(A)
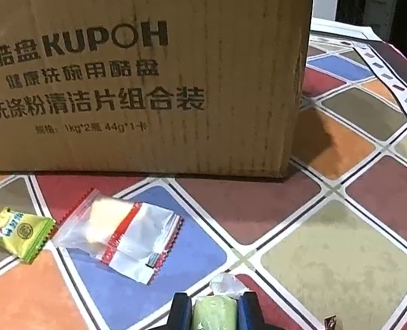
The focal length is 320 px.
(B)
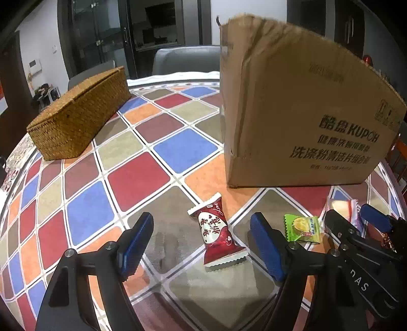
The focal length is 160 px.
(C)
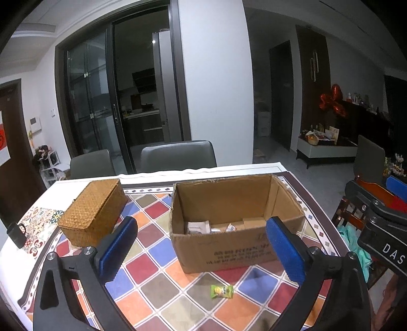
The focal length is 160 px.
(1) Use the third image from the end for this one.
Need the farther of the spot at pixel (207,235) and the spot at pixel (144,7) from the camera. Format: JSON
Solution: {"result": "spot at pixel (207,235)"}
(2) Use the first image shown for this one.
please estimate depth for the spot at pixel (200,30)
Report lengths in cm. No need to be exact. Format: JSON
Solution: {"result_cm": 13}
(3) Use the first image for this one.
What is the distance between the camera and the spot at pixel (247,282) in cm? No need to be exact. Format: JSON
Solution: {"result_cm": 14}
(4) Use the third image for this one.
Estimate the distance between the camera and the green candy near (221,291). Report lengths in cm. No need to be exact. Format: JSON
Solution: {"result_cm": 24}
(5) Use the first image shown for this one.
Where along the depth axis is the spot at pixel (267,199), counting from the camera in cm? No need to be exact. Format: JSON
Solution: {"result_cm": 18}
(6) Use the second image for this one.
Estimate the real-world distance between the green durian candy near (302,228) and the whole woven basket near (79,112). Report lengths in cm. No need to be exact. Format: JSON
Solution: {"result_cm": 35}
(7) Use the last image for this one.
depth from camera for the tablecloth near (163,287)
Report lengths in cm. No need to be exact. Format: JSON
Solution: {"result_cm": 26}
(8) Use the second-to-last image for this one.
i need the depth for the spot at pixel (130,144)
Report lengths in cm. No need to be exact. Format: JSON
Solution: {"result_cm": 22}
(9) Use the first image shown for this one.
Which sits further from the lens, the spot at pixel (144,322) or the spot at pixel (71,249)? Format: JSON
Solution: {"result": "spot at pixel (71,249)"}
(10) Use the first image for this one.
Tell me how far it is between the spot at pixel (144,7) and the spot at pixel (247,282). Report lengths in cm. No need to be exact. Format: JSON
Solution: {"result_cm": 13}
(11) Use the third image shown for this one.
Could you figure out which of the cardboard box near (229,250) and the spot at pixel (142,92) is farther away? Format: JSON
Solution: {"result": "spot at pixel (142,92)"}
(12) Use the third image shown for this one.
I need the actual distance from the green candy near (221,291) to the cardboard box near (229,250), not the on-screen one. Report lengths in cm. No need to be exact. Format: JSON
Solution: {"result_cm": 9}
